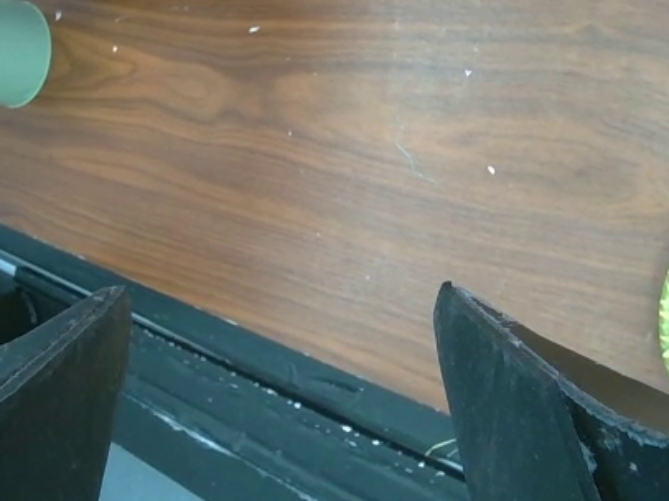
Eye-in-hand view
(1) How far from the camera would you say the spot at pixel (51, 137) is in centimetres?
Solution: 60.4 cm
(2) What's the distance from my viewpoint to the spot at pixel (294, 468) in centimetres?
Solution: 49.1 cm
(3) In terms of distance to the camera, which is greater: the spot at pixel (74, 282) or the spot at pixel (336, 424)?
Solution: the spot at pixel (74, 282)
(4) Camera-wise, the spot at pixel (246, 206) or the spot at pixel (79, 78), which is closer?
Solution: the spot at pixel (246, 206)
(5) What's the depth to the spot at pixel (195, 488) in centimetres?
Solution: 53.3 cm
